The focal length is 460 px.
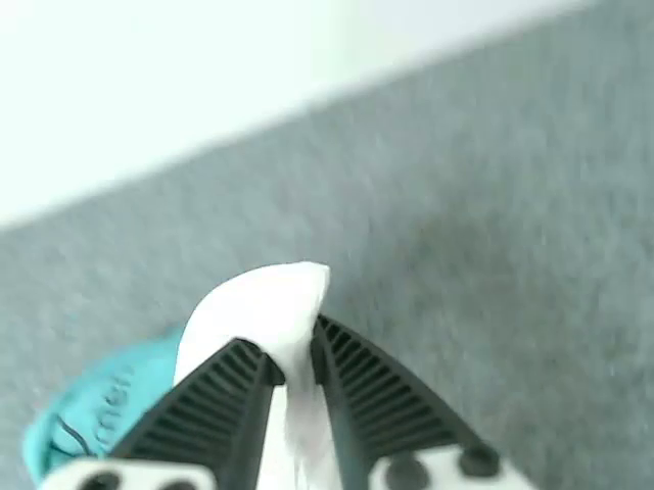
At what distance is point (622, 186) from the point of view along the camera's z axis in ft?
1.129

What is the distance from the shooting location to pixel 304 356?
0.127 metres

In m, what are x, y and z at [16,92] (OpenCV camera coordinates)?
(-0.244, -0.122, 0.365)

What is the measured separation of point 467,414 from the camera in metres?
0.312

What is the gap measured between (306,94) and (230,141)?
0.086 meters

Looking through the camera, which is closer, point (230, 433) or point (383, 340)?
point (230, 433)

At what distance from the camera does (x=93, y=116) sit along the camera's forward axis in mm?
405

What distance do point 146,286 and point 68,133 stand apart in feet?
0.504

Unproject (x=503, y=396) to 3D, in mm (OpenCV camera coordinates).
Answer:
(119, 101, 310)

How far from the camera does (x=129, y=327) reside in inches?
15.78

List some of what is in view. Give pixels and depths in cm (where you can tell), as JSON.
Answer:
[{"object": "grey table", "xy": [491, 204], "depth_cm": 36.3}, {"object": "white shirt", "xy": [268, 307]}, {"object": "teal shirt", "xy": [93, 409], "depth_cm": 30.1}]

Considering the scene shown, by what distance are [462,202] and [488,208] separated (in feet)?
0.068

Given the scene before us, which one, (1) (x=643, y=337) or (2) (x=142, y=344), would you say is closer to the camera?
(1) (x=643, y=337)

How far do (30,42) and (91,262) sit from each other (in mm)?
194

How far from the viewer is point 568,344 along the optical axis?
0.313 m

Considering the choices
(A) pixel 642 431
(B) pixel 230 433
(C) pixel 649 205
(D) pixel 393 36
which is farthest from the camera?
(D) pixel 393 36

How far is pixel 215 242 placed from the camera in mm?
412

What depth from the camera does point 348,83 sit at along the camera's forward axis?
1.436 feet
